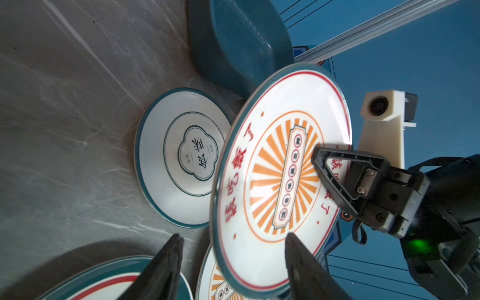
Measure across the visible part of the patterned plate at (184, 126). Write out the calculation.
Real size ≈ 16.4 cm
Opposite edges: (163, 216), (192, 89)
Size in pixels = sqrt((192 - 163)^2 + (216 - 89)^2) = 130 px
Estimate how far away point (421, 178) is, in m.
0.16
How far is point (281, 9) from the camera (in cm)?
49.4
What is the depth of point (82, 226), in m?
0.15
